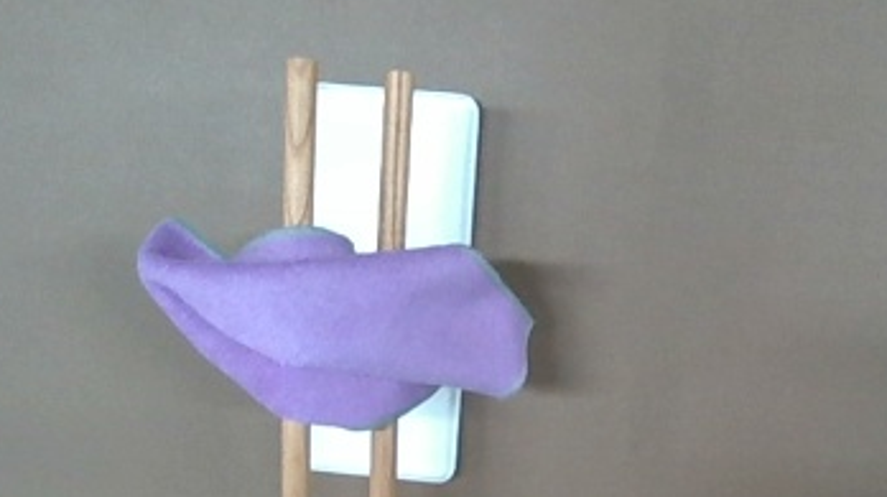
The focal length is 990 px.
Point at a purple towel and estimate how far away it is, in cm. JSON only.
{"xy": [332, 335], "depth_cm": 48.2}
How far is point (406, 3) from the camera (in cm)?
58.7
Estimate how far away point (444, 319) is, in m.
0.51
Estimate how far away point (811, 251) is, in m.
0.60
